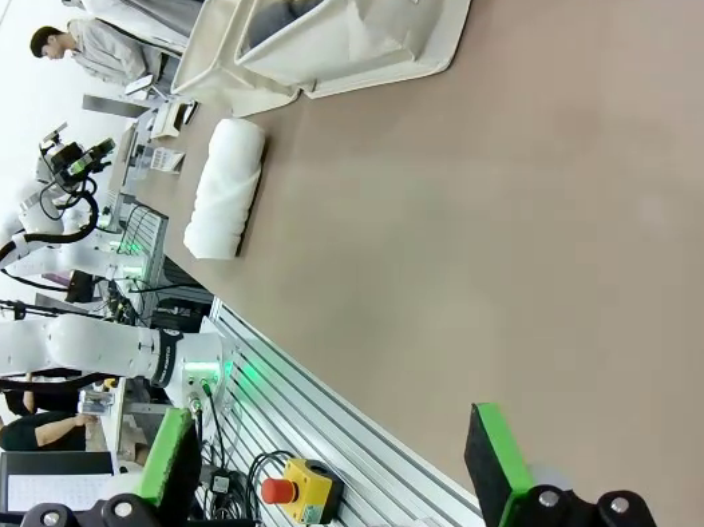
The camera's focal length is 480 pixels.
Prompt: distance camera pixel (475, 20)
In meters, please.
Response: Pixel (475, 20) sits 0.40 m from the camera.

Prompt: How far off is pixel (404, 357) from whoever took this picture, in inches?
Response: Pixel (404, 357) sits 16 in from the camera.

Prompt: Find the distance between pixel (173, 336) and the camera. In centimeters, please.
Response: The range from the camera to pixel (173, 336) is 99 cm.

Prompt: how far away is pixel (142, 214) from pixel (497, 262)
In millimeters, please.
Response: Taking depth into account, pixel (497, 262) and pixel (142, 214) are 2459 mm apart.

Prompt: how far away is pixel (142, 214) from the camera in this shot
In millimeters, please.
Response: The depth of pixel (142, 214) is 2451 mm.

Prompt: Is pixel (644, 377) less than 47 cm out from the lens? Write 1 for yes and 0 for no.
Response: 1

